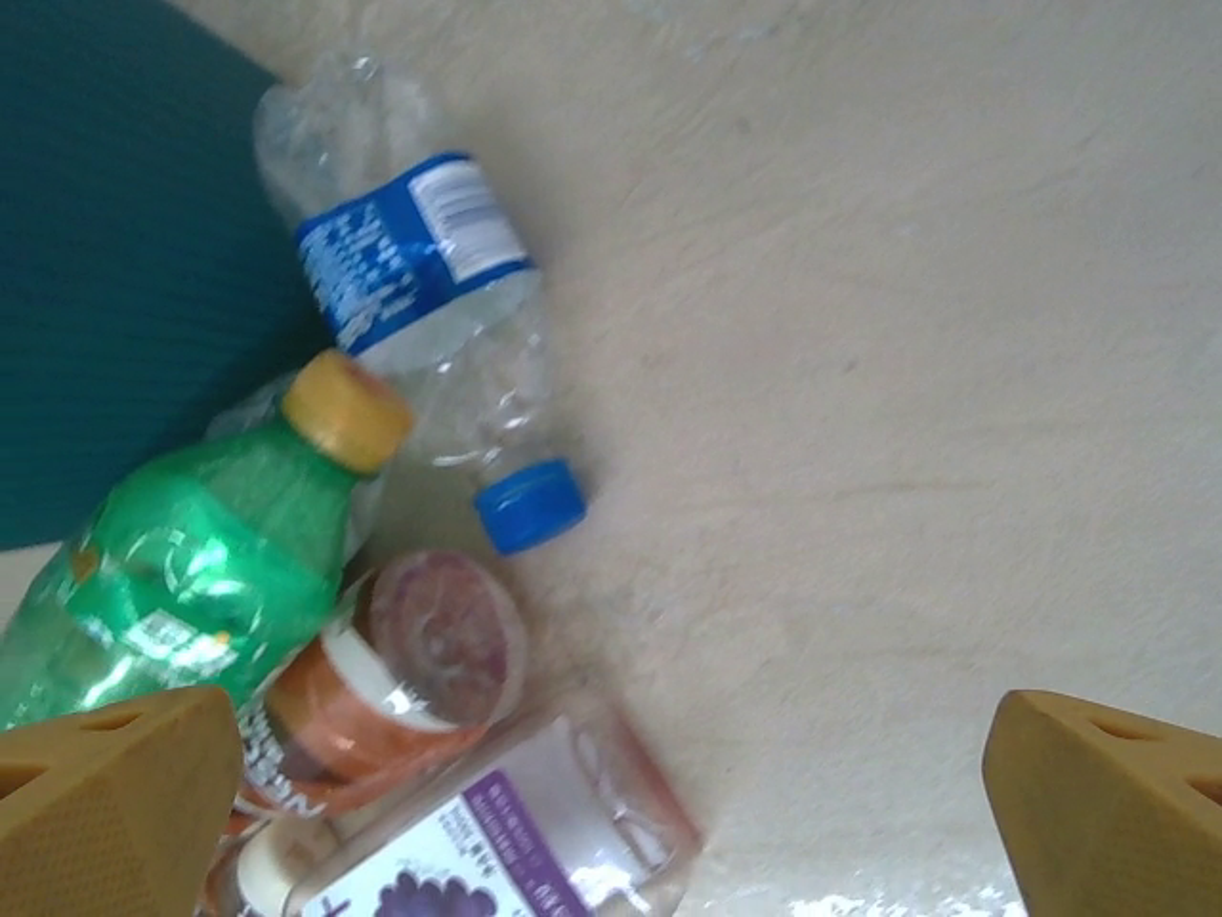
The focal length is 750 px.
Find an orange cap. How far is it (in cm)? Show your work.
Pixel: (337, 405)
Edge pixels: (295, 377), (396, 447)
Size in the image = sqrt((396 - 295)^2 + (447 - 377)^2) = 123 px
Actual size ≈ 2.9 cm
Depth = focal length * actual size / size in the image = 750 * 2.9 / 123 = 17.7 cm
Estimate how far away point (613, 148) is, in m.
0.235
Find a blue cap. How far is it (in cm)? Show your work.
Pixel: (537, 505)
Edge pixels: (485, 529), (576, 484)
Size in the image = sqrt((576 - 485)^2 + (529 - 484)^2) = 102 px
Actual size ≈ 2.9 cm
Depth = focal length * actual size / size in the image = 750 * 2.9 / 102 = 21.3 cm
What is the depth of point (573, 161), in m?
0.241
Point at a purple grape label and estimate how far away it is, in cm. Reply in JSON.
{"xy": [499, 810], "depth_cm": 20.3}
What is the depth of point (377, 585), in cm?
20.2
